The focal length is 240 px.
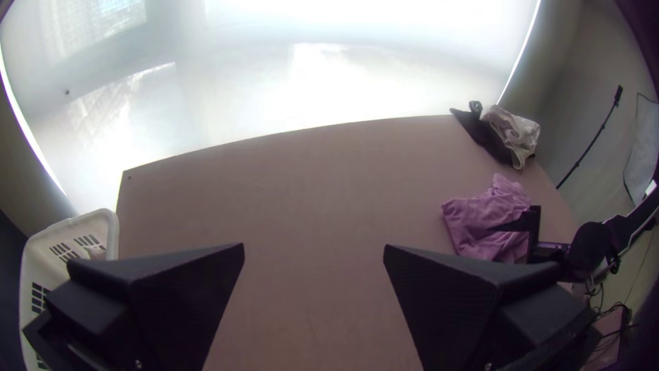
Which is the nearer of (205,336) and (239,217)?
(205,336)

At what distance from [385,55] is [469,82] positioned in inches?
18.58

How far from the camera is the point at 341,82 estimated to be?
58.1 cm

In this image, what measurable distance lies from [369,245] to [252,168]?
0.239 meters

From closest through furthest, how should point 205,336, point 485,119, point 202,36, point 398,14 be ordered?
point 205,336 < point 202,36 < point 398,14 < point 485,119

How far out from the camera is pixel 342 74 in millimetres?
563

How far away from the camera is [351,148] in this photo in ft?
1.556

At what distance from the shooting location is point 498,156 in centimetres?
51.9

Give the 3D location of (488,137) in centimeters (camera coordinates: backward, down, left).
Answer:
(-55.8, -15.9, -52.8)

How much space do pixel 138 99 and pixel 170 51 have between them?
0.458 ft

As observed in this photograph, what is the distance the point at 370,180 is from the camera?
42.3 centimetres

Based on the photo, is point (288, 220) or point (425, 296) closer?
point (425, 296)

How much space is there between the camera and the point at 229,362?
0.219 meters

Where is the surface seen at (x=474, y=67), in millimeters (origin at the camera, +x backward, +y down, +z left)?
(-672, -476, -630)

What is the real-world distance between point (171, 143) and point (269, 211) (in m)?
0.376

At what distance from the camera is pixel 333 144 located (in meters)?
0.475

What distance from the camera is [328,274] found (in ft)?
1.014
